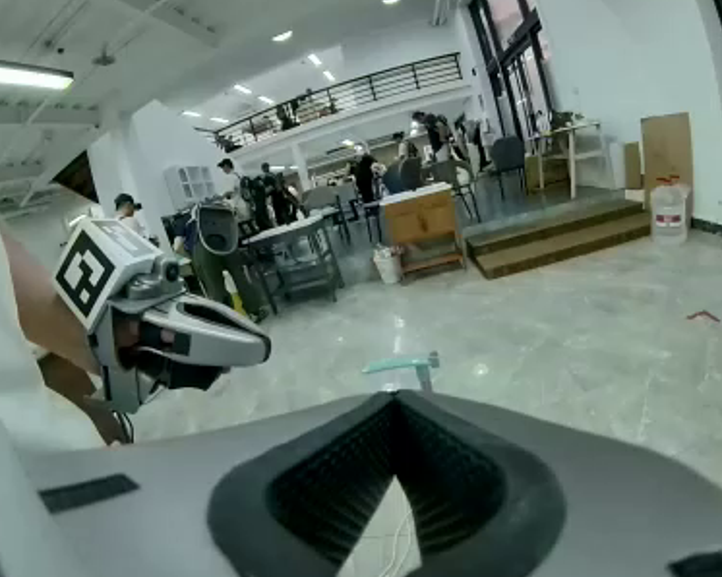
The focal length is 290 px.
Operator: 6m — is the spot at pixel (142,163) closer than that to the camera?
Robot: Yes
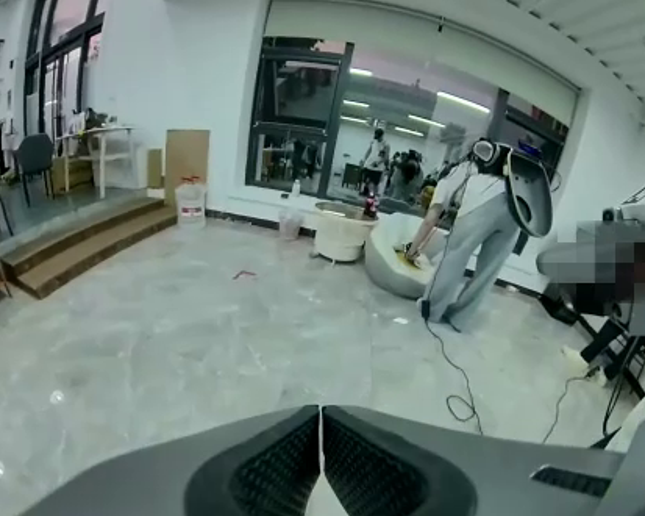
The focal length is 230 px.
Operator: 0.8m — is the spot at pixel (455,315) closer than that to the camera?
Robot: No
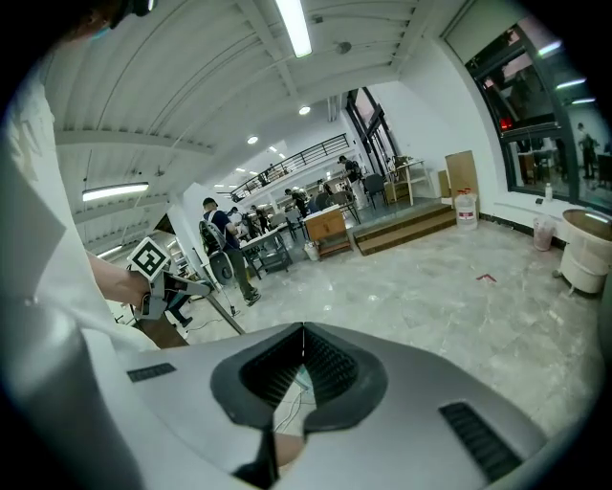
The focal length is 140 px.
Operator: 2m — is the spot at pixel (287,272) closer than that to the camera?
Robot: No
